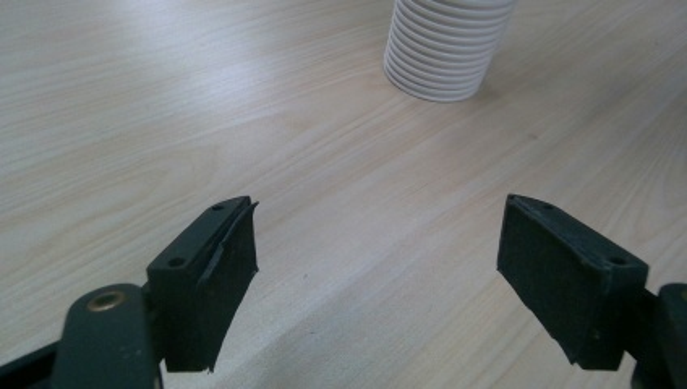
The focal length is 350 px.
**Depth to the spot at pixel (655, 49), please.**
0.323 m.

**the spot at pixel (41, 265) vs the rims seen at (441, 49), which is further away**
The rims seen at (441, 49).

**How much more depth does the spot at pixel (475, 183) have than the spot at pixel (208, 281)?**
0.131 m.

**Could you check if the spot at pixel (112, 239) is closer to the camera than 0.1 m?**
No.

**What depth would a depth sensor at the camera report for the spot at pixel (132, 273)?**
0.151 m.

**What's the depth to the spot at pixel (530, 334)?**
0.150 m.

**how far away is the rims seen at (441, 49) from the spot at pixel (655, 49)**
0.258 m.

